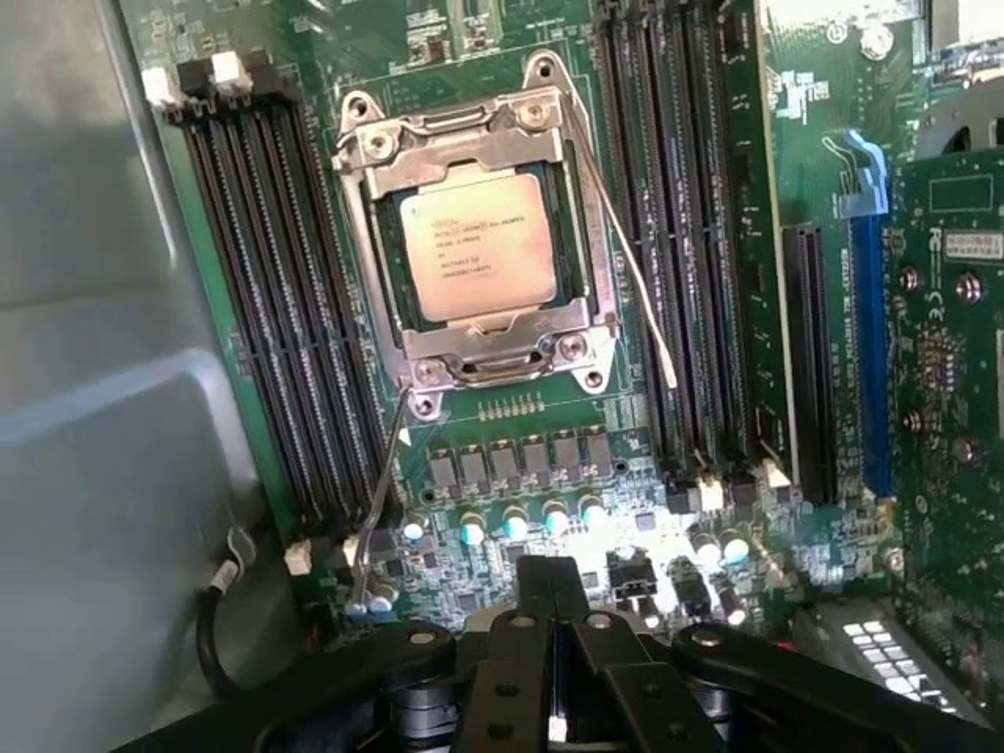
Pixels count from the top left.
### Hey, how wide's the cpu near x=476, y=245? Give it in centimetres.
approximately 4.3cm

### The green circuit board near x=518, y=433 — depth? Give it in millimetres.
approximately 208mm

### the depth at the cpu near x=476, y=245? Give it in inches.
approximately 7.3in

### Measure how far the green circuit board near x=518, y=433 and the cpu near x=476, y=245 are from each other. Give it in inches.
approximately 2.5in

